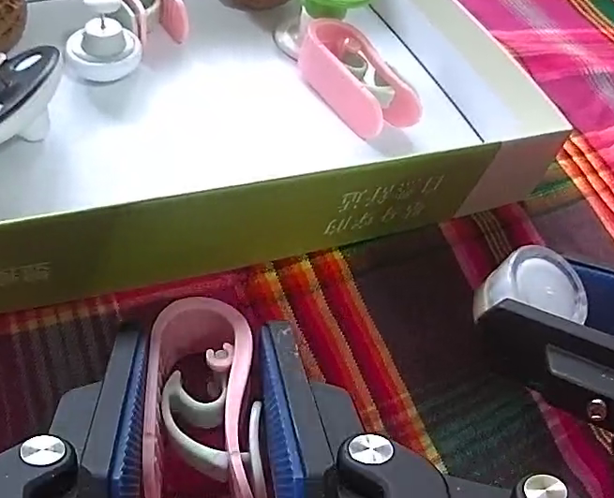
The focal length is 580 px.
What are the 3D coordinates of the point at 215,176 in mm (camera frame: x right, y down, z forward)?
(-27, -22, 170)

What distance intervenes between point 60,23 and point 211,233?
12.6 cm

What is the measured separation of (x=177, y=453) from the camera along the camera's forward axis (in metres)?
0.115

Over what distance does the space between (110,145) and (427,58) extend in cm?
13.5

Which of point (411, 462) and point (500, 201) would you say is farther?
point (500, 201)

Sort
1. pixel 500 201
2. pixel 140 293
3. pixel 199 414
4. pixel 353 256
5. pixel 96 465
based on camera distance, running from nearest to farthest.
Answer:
pixel 96 465 → pixel 199 414 → pixel 140 293 → pixel 353 256 → pixel 500 201

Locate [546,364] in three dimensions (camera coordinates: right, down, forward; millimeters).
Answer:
(53, 26, 118)

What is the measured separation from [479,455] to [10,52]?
0.660 feet

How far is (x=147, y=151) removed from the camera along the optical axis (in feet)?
0.554

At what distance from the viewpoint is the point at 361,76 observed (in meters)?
0.194

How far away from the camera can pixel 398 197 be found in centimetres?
15.5

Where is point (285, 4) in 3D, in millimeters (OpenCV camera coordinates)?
(-7, -105, 233)

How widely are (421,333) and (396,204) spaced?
0.119 ft

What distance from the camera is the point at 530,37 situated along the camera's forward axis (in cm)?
27.8

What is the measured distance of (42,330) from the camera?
0.426 feet

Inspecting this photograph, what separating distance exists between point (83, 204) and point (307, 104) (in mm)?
87

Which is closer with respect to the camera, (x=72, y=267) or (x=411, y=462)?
(x=411, y=462)

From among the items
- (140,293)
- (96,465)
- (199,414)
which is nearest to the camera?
(96,465)

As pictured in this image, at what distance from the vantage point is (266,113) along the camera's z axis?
0.191 m

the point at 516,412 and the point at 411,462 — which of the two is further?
the point at 516,412

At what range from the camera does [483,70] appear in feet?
0.657

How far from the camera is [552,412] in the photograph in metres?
0.153

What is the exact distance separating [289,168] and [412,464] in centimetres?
11.6
